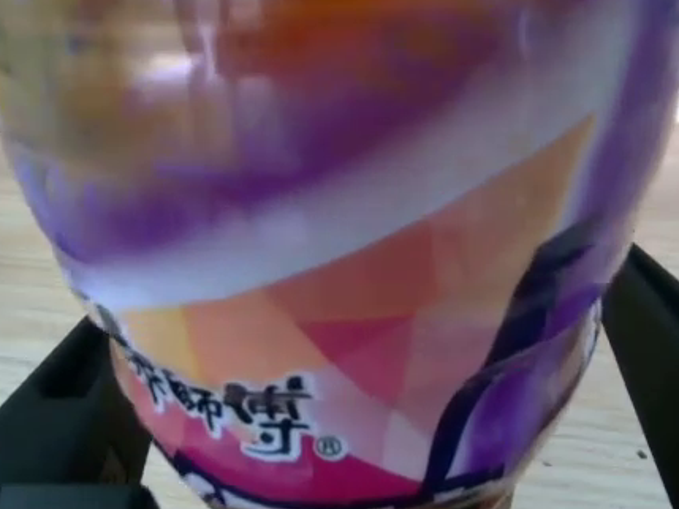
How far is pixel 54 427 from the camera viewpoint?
7.3 cm

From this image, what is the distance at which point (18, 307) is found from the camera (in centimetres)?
27.4

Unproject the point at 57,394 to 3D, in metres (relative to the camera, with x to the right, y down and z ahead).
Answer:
(-0.043, 0.022, 0.081)

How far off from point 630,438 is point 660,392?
0.12m

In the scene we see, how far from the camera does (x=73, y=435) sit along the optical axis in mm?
72

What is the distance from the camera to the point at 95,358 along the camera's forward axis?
0.288 ft

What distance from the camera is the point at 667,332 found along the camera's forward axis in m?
0.09

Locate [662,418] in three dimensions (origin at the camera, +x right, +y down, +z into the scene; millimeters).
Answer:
(56, 28, 87)

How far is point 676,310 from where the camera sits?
91 millimetres

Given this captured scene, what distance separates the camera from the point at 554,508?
0.553ft

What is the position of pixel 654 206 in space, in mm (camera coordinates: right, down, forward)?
(186, -28, 301)

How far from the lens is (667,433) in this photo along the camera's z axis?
0.281 feet

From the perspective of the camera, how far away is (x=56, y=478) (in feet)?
0.22
